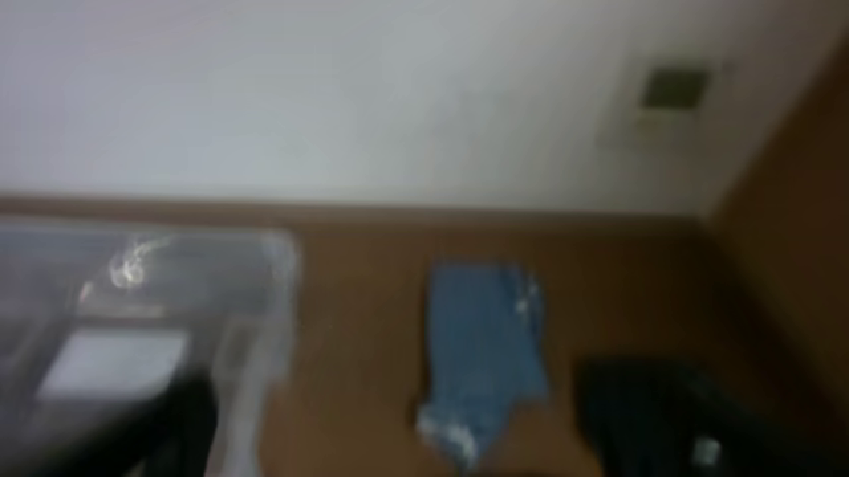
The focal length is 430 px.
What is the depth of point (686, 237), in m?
0.74
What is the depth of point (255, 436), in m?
0.43
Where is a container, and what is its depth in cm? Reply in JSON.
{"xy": [139, 302], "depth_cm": 52.4}
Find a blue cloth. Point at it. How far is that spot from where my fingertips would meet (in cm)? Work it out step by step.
Where the fingertips would meet: at (419, 394), depth ≈ 9.5 cm
Blue cloth: at (484, 313), depth ≈ 57.4 cm
Forward = object depth − fingertip depth = 57.4 − 9.5 = 47.9 cm
Right of the fingertips ≈ 8.6 cm
Down from the fingertips ≈ 6.7 cm
Straight-line distance = √(forward² + right² + down²) = √(47.9² + 8.6² + 6.7²) = 49.1 cm
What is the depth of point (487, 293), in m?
0.60
